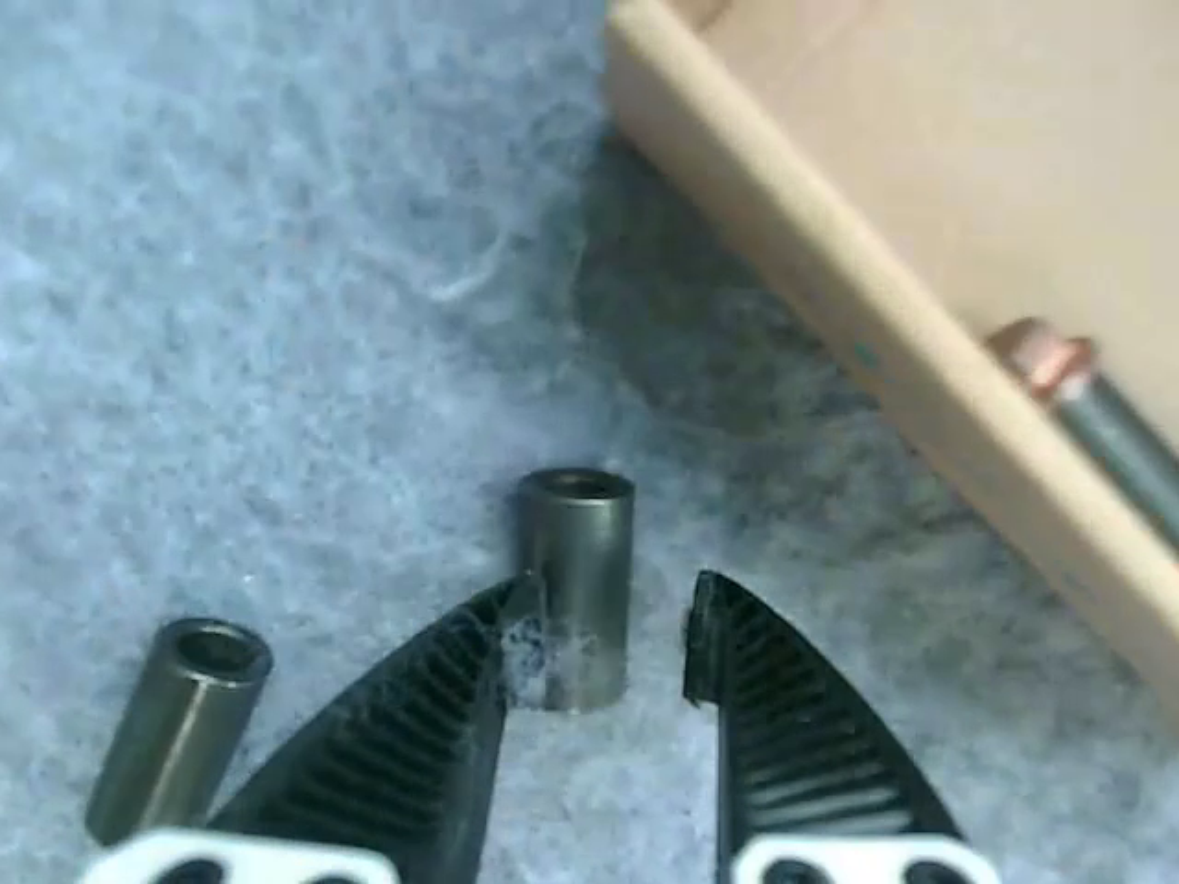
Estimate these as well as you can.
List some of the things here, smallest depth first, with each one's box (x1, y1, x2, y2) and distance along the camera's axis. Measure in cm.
copper tipped metal rod: [987, 319, 1179, 549], 11.7 cm
metal cylinder tube: [518, 468, 636, 711], 11.8 cm
wooden box: [608, 0, 1179, 711], 12.5 cm
metal cylinder tube: [85, 619, 273, 845], 12.7 cm

